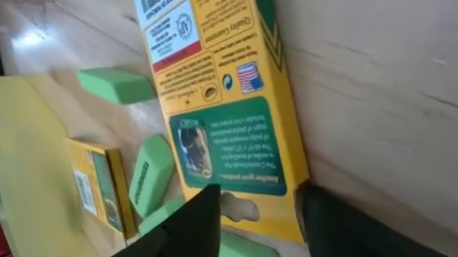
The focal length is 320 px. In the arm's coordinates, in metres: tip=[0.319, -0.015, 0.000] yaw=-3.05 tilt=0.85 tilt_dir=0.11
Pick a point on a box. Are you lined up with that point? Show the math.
Box: pixel (204, 5)
Spot straight below the gripper: (270, 193)
Gap right in the image ≈ -0.032 m
Gap up in the image ≈ 0.060 m
Image right, in the arm's axes = (cos(yaw), sin(yaw)) = (cos(-3.05), sin(-3.05)) = (-0.996, -0.091)
Image up, in the arm's axes = (-sin(yaw), cos(yaw)) = (0.091, -0.996)
Move = gap right × image right + gap up × image up = -0.032 × (-0.996, -0.091) + 0.060 × (0.091, -0.996) = (0.037, -0.057) m
New position = tip + move = (0.319, -0.015) + (0.037, -0.057) = (0.356, -0.072) m
Distance to move = √(0.037² + (-0.057)²) = 0.068 m
Lined up (within 0.02 m)? 0.068 ≥ 0.02, so no
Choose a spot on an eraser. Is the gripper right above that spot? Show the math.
Eraser: pixel (155, 161)
Spot straight below the gripper: (270, 193)
Gap right in the image ≈ -0.080 m
Gap up in the image ≈ -0.016 m, ignoring height (the point only appears above the landing spot because of the viewpoint)
Image right, in the arm's axes = (cos(yaw), sin(yaw)) = (cos(-3.05), sin(-3.05)) = (-0.996, -0.091)
Image up, in the arm's axes = (-sin(yaw), cos(yaw)) = (0.091, -0.996)
Move = gap right × image right + gap up × image up = -0.080 × (-0.996, -0.091) + (-0.016) × (0.091, -0.996) = (0.078, 0.023) m
New position = tip + move = (0.319, -0.015) + (0.078, 0.023) = (0.397, 0.008) m
Distance to move = √(0.078² + 0.023²) = 0.081 m
Lined up (within 0.02 m)? 0.081 ≥ 0.02, so no
